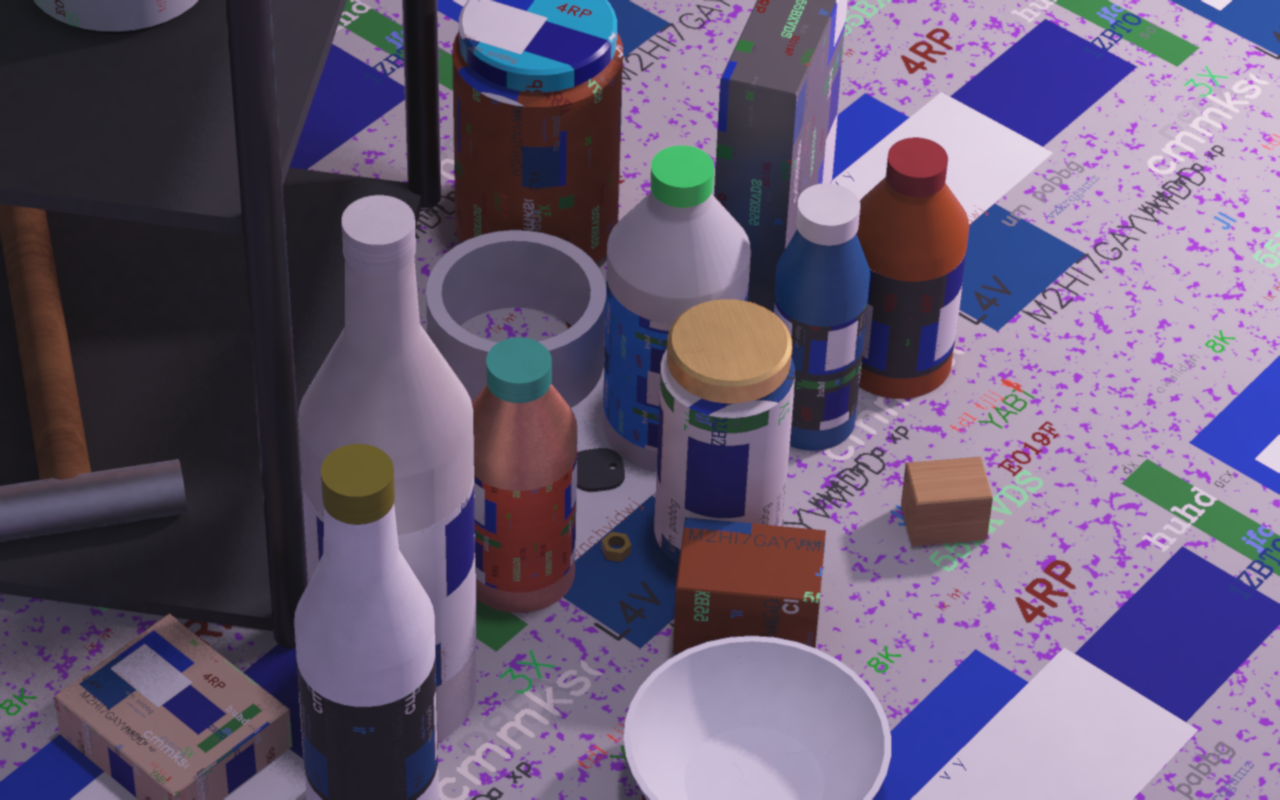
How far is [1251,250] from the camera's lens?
6.171 ft

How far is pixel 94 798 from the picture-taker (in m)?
1.602

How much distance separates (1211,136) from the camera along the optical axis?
194.6 centimetres

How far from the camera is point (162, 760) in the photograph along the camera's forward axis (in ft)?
5.190

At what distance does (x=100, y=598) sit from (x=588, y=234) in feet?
1.092

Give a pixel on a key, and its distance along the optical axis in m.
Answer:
(599, 470), 1.751 m

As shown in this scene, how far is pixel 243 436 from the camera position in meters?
1.752

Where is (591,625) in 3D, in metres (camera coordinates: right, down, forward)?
(-0.023, 0.109, 1.683)

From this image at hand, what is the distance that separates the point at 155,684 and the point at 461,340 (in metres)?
0.250

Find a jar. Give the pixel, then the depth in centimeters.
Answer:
(538, 120), 176.2 centimeters

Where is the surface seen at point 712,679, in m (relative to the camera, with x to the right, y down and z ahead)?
(0.034, 0.131, 1.634)

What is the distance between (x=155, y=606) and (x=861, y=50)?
56.3cm

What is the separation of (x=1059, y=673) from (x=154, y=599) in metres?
0.435

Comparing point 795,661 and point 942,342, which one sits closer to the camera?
point 795,661

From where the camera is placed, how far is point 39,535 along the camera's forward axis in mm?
1695

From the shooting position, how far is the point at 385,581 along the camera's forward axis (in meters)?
1.464

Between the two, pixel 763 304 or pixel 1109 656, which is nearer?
pixel 1109 656

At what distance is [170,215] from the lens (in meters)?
1.489
